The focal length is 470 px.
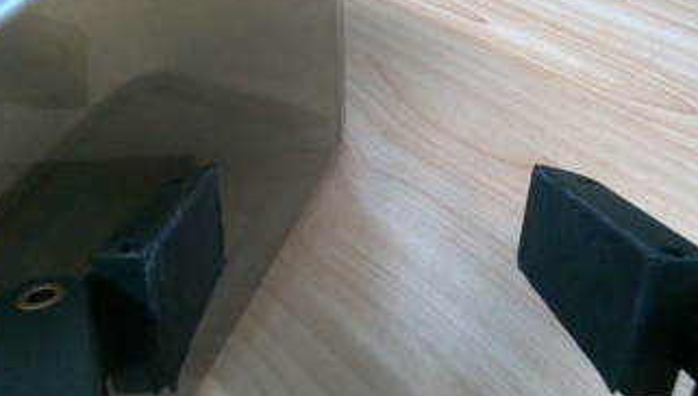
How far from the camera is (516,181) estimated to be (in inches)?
7.04

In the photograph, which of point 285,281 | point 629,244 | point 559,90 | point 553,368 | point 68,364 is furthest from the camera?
point 559,90

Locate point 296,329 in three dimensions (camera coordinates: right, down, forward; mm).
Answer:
(-17, 42, 151)

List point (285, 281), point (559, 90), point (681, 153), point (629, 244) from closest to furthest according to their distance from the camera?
1. point (629, 244)
2. point (285, 281)
3. point (681, 153)
4. point (559, 90)

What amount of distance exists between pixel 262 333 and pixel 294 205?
0.05 m

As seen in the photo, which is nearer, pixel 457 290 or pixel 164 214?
pixel 164 214

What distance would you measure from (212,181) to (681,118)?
0.19 m

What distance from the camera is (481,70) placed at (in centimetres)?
21.5

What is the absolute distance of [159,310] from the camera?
6.9 centimetres

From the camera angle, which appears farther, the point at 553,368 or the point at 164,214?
the point at 553,368

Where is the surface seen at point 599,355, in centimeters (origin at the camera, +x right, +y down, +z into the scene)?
(4.2, 2.6, 8.2)

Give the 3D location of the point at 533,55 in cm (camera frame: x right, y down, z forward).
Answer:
(8.5, -6.6, 21.8)

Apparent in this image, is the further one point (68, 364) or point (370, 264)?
point (370, 264)

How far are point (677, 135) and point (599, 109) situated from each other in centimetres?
2.9

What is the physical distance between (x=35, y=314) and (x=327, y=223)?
0.388 ft

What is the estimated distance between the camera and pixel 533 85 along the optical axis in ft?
0.68

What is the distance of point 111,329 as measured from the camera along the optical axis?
0.07 m

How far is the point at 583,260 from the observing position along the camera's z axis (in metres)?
0.09

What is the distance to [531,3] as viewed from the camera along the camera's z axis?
0.793 ft

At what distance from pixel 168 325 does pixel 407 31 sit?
0.20 m

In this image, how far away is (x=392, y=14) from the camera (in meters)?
0.24

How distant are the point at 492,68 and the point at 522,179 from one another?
0.207 feet

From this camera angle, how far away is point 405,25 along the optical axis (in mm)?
239
